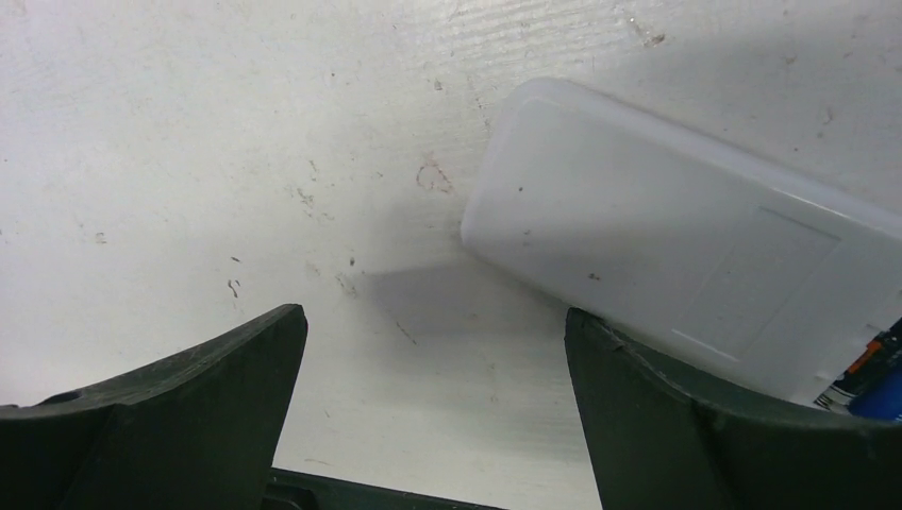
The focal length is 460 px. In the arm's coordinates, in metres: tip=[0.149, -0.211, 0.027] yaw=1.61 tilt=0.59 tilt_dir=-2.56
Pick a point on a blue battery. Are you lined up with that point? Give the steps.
Blue battery: at (878, 404)
Spot straight below the gripper: (450, 291)
Offset right in the image ≈ 0.120 m
Offset up in the image ≈ -0.005 m
Image right, in the arm's axes = (cos(yaw), sin(yaw)) = (cos(1.61), sin(1.61)) = (-0.039, 0.999)
Image up, in the arm's axes = (-sin(yaw), cos(yaw)) = (-0.999, -0.039)
Move = offset right × image right + offset up × image up = 0.120 × (-0.039, 0.999) + (-0.005) × (-0.999, -0.039) = (0.000, 0.120) m
Goal = tip + move = (0.149, -0.211) + (0.000, 0.120) = (0.149, -0.091) m
Distance to move = √(0.000² + 0.120²) = 0.120 m
Lined up (within 0.02 m)? 0.120 ≥ 0.02, so no
